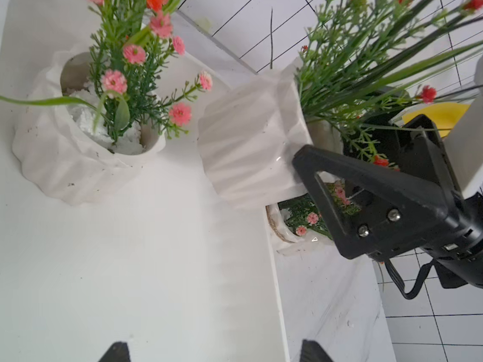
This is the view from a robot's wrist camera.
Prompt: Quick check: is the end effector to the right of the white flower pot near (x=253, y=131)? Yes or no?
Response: no

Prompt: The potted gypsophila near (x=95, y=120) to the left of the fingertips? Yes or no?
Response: yes

